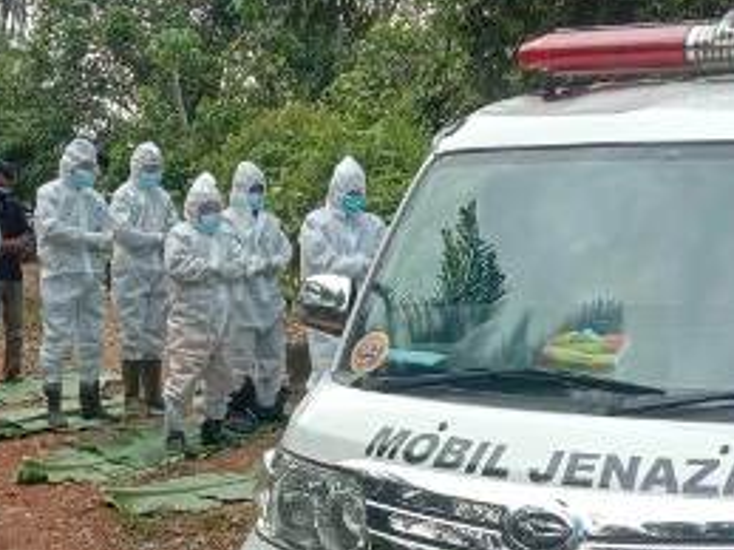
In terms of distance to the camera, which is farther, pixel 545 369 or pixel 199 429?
pixel 199 429

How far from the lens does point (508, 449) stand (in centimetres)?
321

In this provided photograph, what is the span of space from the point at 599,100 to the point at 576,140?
35 cm

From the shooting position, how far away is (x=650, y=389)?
3.39 metres

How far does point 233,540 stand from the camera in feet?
21.5

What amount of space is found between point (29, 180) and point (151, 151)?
12282 mm

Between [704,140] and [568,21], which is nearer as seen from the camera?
[704,140]

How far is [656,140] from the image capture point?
3943mm

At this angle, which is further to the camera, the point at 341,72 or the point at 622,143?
the point at 341,72

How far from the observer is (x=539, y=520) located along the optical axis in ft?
9.84

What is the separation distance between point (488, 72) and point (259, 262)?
2.74 m

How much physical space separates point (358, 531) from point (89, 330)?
6808 millimetres

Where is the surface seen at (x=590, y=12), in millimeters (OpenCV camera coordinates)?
(1547, -1819, 10258)

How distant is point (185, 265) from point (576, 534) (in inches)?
239

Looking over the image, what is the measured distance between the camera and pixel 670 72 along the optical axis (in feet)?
15.0

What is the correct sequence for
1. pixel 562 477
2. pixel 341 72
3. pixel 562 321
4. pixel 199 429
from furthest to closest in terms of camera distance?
1. pixel 341 72
2. pixel 199 429
3. pixel 562 321
4. pixel 562 477

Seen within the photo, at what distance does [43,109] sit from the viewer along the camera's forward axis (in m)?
21.3

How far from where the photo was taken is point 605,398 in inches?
133

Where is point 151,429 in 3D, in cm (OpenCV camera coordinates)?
(-140, 101, 938)

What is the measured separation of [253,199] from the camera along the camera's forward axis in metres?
9.45

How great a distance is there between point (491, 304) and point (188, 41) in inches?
695

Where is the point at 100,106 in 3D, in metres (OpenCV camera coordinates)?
(-4.02, -2.54, 21.76)

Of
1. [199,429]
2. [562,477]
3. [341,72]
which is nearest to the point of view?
[562,477]
